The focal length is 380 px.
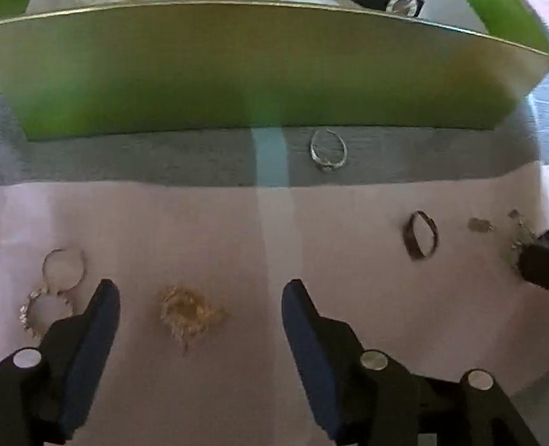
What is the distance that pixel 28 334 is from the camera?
118mm

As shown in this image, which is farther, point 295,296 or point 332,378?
point 295,296

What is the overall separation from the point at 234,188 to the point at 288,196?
24mm

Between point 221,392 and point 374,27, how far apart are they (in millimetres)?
144

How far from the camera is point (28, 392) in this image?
60mm

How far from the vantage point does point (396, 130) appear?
0.194m

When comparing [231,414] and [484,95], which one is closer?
[231,414]

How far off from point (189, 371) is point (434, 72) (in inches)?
6.36

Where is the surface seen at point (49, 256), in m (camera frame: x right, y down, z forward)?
(-0.088, 0.015, 0.130)

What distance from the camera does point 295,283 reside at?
11.8 centimetres

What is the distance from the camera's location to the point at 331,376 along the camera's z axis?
7.9cm

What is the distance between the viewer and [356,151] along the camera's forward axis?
0.182 m

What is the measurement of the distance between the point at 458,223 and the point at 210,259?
12.7 centimetres

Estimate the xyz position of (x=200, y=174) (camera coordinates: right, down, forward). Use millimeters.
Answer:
(-31, -21, 158)

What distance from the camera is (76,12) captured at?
0.090 metres

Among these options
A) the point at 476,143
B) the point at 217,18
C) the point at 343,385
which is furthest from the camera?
the point at 476,143

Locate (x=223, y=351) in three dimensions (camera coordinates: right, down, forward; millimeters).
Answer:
(-18, 48, 135)

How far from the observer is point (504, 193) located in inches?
7.84

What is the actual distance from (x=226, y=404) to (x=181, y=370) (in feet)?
0.069

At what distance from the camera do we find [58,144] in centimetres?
14.6

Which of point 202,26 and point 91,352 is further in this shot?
point 202,26

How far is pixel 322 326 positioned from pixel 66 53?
117 mm

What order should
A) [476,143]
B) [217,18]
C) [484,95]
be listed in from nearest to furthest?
1. [217,18]
2. [484,95]
3. [476,143]
